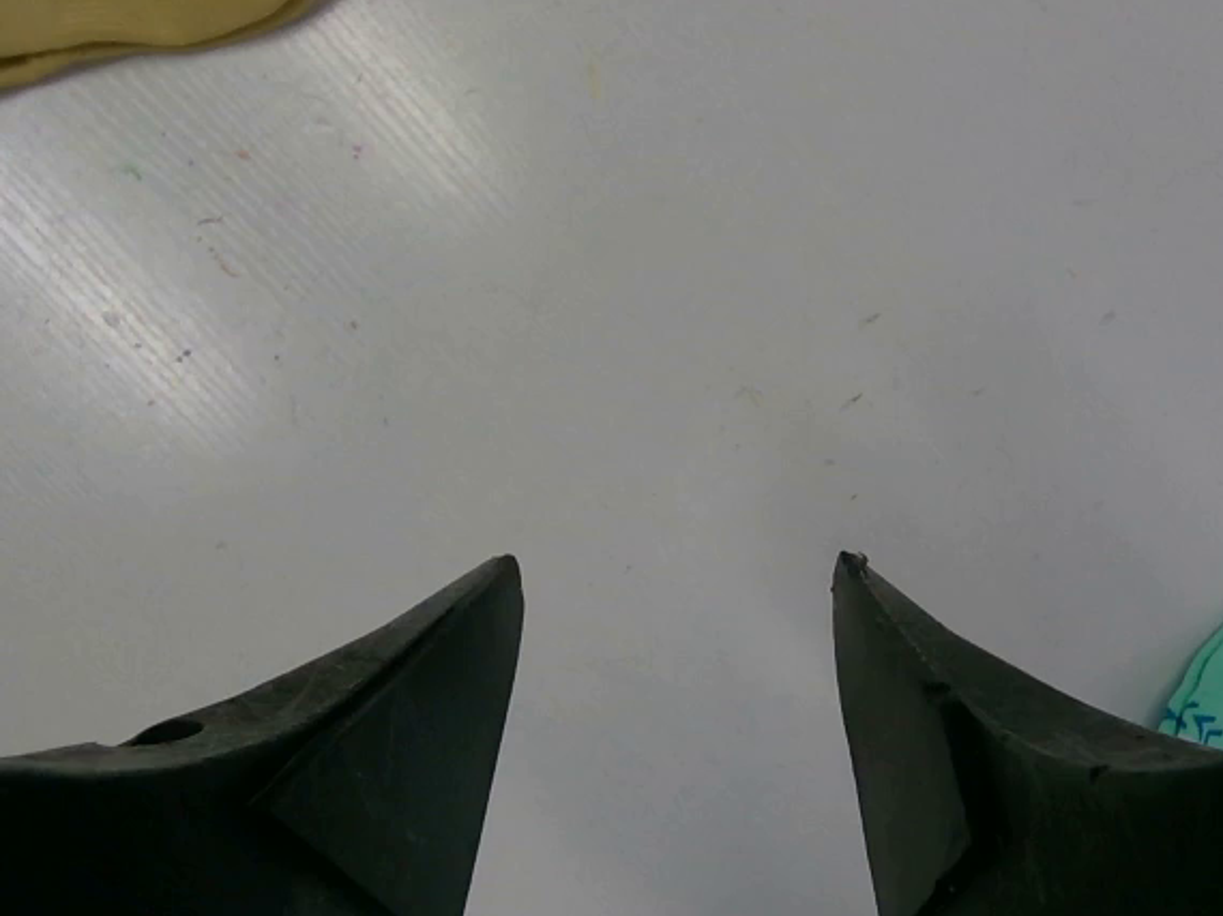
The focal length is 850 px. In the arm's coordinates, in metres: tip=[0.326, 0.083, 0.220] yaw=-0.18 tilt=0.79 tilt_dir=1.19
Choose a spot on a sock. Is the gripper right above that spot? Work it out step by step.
Sock: at (69, 13)
Where the gripper would land: (598, 463)
Offset right in the picture ≈ -0.182 m
Offset up in the picture ≈ 0.162 m
Picture right, in the arm's axes = (cos(yaw), sin(yaw)) = (cos(-0.18), sin(-0.18)) = (0.984, -0.179)
Picture up, in the arm's axes = (-sin(yaw), cos(yaw)) = (0.179, 0.984)
Move = offset right · picture right + offset up · picture up = -0.182 · (0.984, -0.179) + 0.162 · (0.179, 0.984) = (-0.150, 0.192) m
New position = tip + move = (0.326, 0.083) + (-0.150, 0.192) = (0.176, 0.275) m
Length of the move = √((-0.150)² + 0.192²) = 0.244 m
Lined up (within 0.02 m)? 0.244 ≥ 0.02, so no
